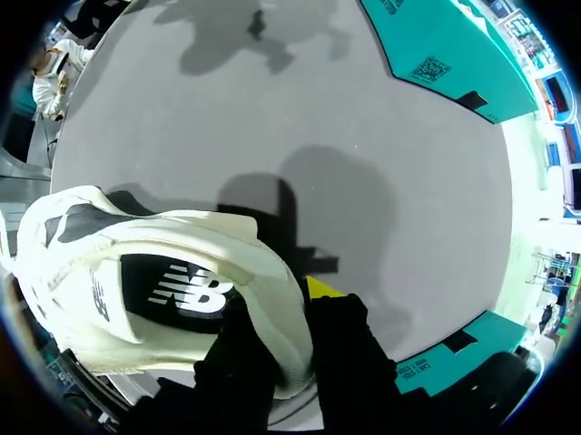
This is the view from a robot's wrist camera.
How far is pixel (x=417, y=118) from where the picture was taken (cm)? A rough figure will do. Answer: 18 cm.
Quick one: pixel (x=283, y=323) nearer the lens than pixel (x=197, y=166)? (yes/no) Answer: Yes.
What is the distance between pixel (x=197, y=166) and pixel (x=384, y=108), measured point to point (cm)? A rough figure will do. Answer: 21 cm.
